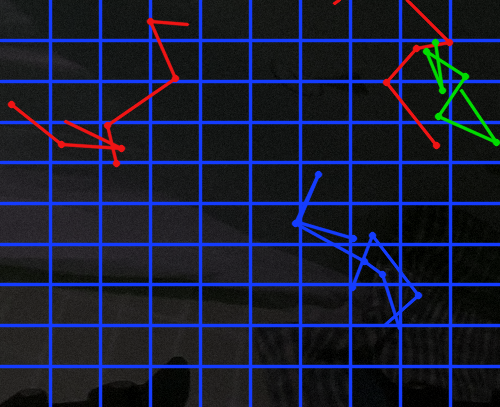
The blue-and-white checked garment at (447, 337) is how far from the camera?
The distance between the lens and the blue-and-white checked garment at (447, 337) is 0.228 m.
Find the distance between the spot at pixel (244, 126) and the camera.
By my estimate, the spot at pixel (244, 126) is 0.225 m from the camera.
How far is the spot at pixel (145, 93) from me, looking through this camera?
From where the picture was taken, the spot at pixel (145, 93) is about 0.209 m away.
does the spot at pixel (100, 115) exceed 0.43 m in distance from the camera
No
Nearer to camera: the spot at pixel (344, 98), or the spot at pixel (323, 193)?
Of the spot at pixel (344, 98) and the spot at pixel (323, 193), the camera is closer to the spot at pixel (344, 98).
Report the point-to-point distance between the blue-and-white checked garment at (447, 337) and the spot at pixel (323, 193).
The segment joining the blue-and-white checked garment at (447, 337) and the spot at pixel (323, 193) has a length of 0.122 m.
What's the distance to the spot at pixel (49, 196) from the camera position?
The range from the camera to the spot at pixel (49, 196) is 0.230 m.
